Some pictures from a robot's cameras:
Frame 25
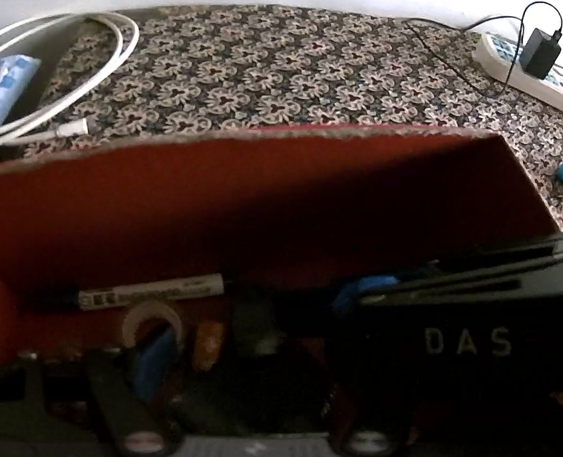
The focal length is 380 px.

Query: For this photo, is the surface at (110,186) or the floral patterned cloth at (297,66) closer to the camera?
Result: The surface at (110,186)
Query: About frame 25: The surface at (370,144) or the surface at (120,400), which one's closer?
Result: The surface at (120,400)
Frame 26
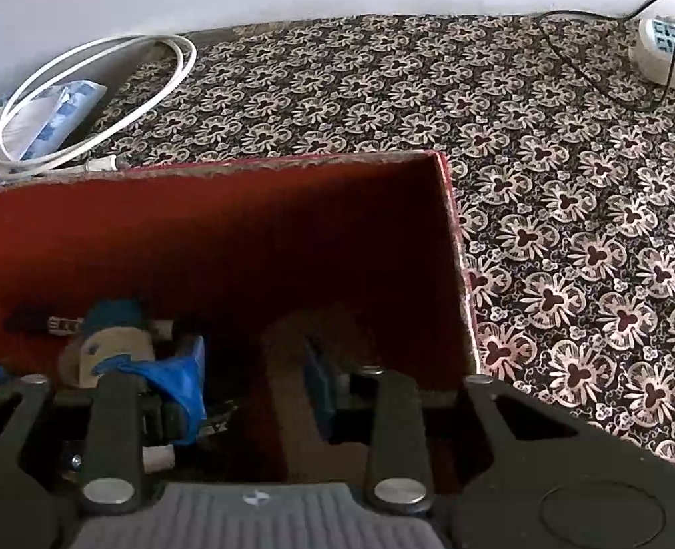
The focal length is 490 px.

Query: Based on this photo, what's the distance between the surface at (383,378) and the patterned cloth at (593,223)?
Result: ~286 mm
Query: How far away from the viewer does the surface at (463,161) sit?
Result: ~367 mm
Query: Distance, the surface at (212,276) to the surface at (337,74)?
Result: ~289 mm
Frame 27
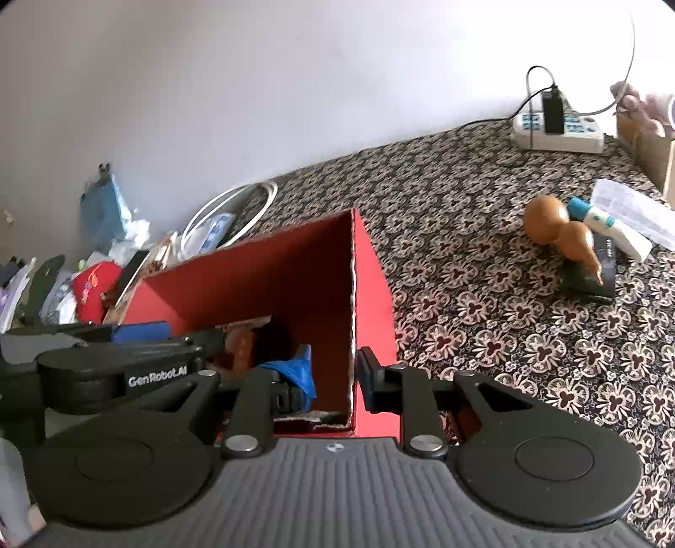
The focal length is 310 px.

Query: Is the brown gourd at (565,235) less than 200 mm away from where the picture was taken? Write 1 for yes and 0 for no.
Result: 0
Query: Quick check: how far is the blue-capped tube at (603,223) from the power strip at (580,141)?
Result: ~204 mm
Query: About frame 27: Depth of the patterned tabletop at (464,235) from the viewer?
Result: ~376 mm
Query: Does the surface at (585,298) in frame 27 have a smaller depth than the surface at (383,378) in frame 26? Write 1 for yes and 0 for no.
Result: 0
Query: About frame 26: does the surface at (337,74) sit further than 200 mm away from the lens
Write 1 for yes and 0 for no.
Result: 1
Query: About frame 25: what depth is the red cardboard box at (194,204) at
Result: ~177 mm
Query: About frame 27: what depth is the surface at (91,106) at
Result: ~570 mm
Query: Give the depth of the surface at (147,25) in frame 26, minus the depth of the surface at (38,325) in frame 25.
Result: 347 mm
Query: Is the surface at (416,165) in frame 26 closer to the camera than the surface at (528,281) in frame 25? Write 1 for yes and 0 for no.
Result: 0
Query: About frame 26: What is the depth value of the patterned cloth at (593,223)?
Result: ~318 mm
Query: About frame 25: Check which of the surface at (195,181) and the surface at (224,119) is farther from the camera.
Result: The surface at (224,119)
